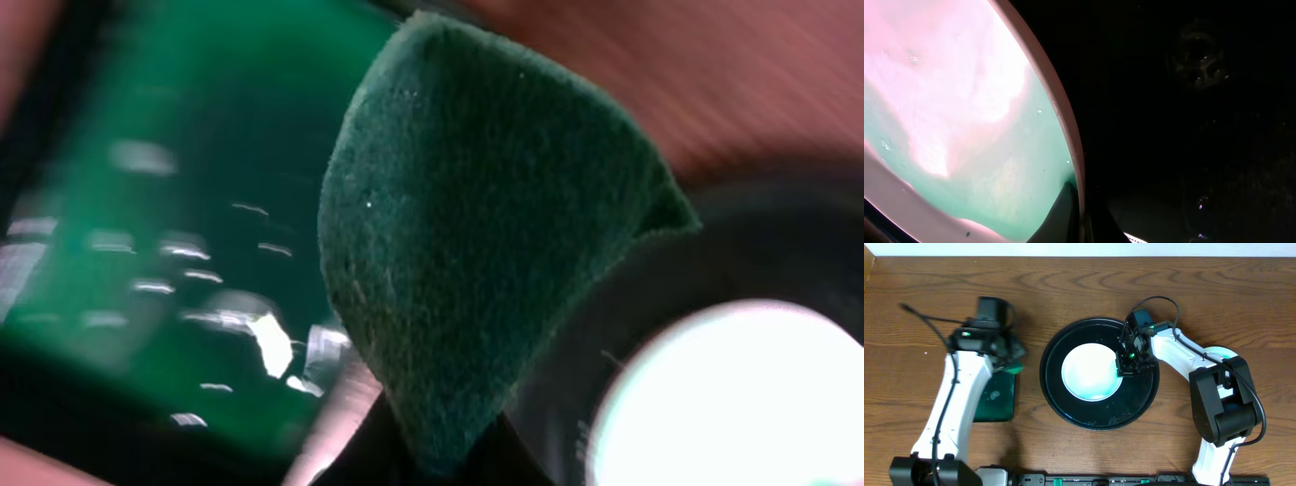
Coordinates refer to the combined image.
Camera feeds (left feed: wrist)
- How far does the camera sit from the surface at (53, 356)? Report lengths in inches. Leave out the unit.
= 9.1
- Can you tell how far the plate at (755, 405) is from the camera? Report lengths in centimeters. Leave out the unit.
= 26.3
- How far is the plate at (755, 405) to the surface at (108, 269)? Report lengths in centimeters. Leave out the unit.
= 37.6
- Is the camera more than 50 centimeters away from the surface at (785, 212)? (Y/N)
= N.
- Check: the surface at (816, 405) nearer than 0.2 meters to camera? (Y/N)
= N.
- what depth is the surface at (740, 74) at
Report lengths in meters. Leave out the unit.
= 0.242
